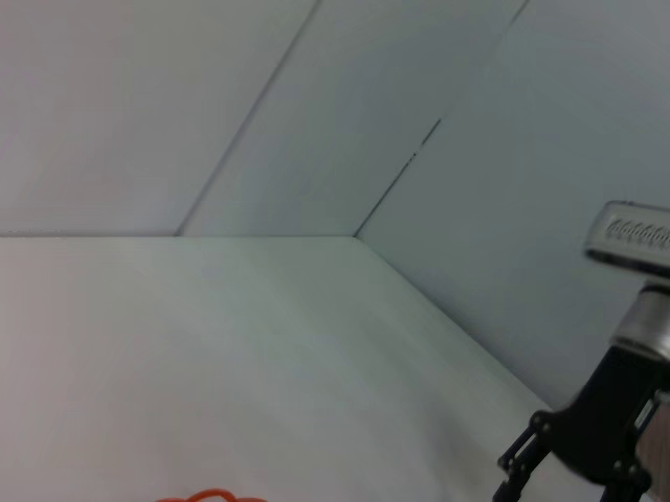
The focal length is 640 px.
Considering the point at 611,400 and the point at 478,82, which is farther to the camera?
the point at 478,82

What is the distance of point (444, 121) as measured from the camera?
90.5 cm

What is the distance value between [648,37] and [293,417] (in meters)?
0.632

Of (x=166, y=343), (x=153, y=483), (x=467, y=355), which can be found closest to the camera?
(x=153, y=483)

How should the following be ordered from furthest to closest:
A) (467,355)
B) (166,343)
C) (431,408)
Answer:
(467,355) > (431,408) > (166,343)

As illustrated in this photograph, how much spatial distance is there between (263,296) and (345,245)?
0.295 meters

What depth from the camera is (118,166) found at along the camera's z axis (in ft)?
1.720

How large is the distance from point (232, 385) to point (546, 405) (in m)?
0.514

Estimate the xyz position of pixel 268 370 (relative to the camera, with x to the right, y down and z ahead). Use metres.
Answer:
(-0.051, 0.101, 0.548)

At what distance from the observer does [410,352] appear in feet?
2.439

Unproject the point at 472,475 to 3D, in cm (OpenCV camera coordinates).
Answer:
(13.4, 20.6, 59.6)

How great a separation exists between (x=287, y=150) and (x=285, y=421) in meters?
0.300

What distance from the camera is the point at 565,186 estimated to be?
831mm

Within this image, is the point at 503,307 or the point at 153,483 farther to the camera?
the point at 503,307

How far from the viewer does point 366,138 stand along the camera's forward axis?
78.4cm

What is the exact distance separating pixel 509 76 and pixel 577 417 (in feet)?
1.868

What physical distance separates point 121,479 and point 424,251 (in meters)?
0.622

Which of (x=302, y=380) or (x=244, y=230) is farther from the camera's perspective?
(x=244, y=230)

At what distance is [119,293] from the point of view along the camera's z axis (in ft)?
1.720

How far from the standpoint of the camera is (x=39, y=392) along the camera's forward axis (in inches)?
15.73

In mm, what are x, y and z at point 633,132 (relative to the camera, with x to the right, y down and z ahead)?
(376, -150, 792)

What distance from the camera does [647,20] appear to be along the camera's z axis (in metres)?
0.779

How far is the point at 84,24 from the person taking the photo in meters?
0.418
